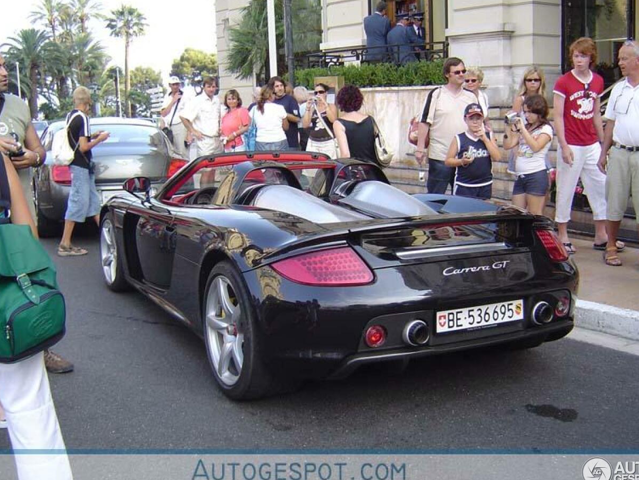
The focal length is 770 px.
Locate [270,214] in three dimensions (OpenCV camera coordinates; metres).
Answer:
(-0.27, -0.14, 4.30)

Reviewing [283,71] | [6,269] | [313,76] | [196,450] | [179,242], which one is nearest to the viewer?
[6,269]

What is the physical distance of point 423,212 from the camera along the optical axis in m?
4.78

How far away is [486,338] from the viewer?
3.88 metres

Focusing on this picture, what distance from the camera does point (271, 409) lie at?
4.02 meters

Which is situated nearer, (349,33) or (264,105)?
(264,105)

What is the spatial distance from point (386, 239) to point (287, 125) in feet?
22.6

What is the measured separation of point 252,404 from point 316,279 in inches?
33.9

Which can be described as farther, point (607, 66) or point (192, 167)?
point (607, 66)

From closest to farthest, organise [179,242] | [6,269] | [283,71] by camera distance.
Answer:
[6,269] < [179,242] < [283,71]

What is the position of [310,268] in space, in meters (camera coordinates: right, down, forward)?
(-0.04, 0.14, 3.70)

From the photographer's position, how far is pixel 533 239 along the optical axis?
4187 mm

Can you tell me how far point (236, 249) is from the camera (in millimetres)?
4028

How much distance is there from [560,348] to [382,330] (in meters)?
1.80

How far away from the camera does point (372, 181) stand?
16.9ft

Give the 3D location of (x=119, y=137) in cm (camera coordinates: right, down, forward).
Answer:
(-261, -134, 1009)

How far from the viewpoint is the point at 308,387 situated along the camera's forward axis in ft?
14.1

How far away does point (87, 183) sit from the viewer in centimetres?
857

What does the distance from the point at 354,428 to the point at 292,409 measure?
0.40 meters

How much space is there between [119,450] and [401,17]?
15852 millimetres

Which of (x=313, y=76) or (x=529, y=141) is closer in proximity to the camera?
(x=529, y=141)

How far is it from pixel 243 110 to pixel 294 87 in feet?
8.06

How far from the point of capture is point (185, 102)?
11.4m
